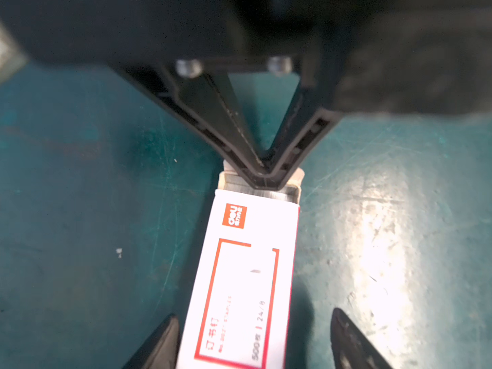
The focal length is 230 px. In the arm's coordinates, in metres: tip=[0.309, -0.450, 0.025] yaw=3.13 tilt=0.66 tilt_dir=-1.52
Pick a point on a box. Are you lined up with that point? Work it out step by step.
Box: pixel (243, 279)
Where the gripper would land if lowered vertically: (251, 319)
Gap right in the image ≈ -0.003 m
Gap up in the image ≈ 0.015 m
Image right, in the arm's axes = (cos(yaw), sin(yaw)) = (cos(3.13), sin(3.13)) = (-1.000, 0.012)
Image up, in the arm's axes = (-sin(yaw), cos(yaw)) = (-0.012, -1.000)
Move = gap right × image right + gap up × image up = -0.003 × (-1.000, 0.012) + 0.015 × (-0.012, -1.000) = (0.003, -0.015) m
Target = tip + move = (0.309, -0.450) + (0.003, -0.015) = (0.312, -0.465) m
Distance to move = √(0.003² + (-0.015)²) = 0.015 m
Lined up (within 0.02 m)? 0.015 < 0.02, so yes
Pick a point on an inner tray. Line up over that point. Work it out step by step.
Inner tray: pixel (296, 184)
Where the gripper would land if lowered vertically: (251, 319)
Gap right in the image ≈ 0.020 m
Gap up in the image ≈ 0.052 m
Image right, in the arm's axes = (cos(yaw), sin(yaw)) = (cos(3.13), sin(3.13)) = (-1.000, 0.012)
Image up, in the arm's axes = (-sin(yaw), cos(yaw)) = (-0.012, -1.000)
Move = gap right × image right + gap up × image up = 0.020 × (-1.000, 0.012) + 0.052 × (-0.012, -1.000) = (-0.021, -0.052) m
Target = tip + move = (0.309, -0.450) + (-0.021, -0.052) = (0.288, -0.502) m
Distance to move = √((-0.021)² + (-0.052)²) = 0.056 m
Already lined up (within 0.02 m)? 0.056 ≥ 0.02, so no
